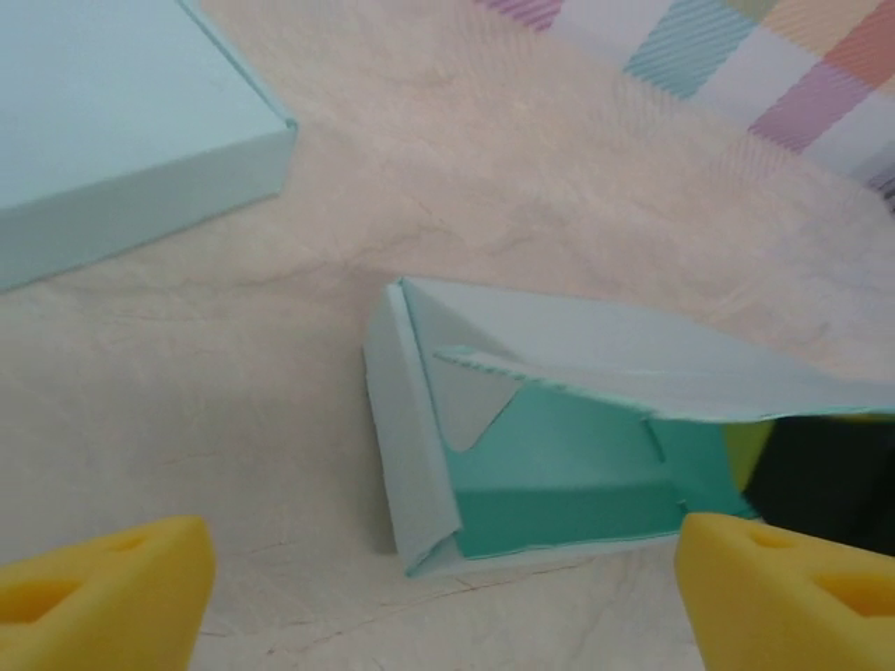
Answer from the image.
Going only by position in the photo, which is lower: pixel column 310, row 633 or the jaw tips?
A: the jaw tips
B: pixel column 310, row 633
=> B
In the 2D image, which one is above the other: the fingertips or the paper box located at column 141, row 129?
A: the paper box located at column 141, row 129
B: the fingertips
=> A
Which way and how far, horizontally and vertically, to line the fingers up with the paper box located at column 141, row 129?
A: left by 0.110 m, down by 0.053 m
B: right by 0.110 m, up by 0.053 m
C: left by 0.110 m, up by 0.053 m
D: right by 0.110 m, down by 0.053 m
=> C
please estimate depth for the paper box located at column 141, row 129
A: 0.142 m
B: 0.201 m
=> B
